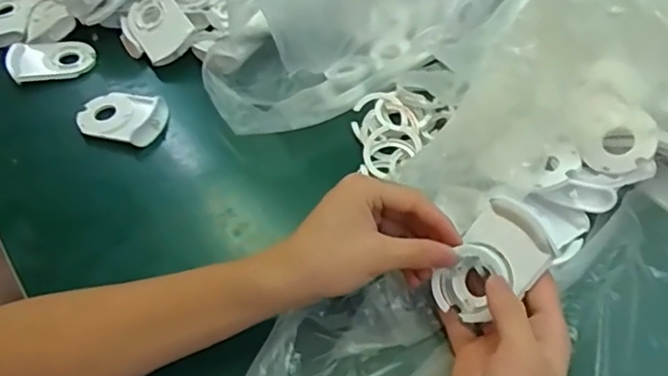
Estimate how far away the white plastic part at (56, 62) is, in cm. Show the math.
Opposite edges: (5, 64), (96, 61)
Real span ~ 9.6 cm
Apparent span = sqrt((96 - 5)**2 + (64 - 61)**2) = 91 px
Focal length ~ 580 px
Distance from the camera = focal length * real span / apparent span = 580 * 9.6 / 91 = 61.2 cm
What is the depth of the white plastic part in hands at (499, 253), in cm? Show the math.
Opposite edges: (526, 208), (444, 312)
Real span ~ 8.8 cm
Apparent span = sqrt((526 - 444)**2 + (312 - 208)**2) = 132 px
Distance from the camera = focal length * real span / apparent span = 580 * 8.8 / 132 = 38.7 cm
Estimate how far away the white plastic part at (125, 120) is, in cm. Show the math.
Opposite edges: (77, 114), (166, 123)
Real span ~ 8.6 cm
Apparent span = sqrt((166 - 77)**2 + (123 - 114)**2) = 89 px
Distance from the camera = focal length * real span / apparent span = 580 * 8.6 / 89 = 56.0 cm
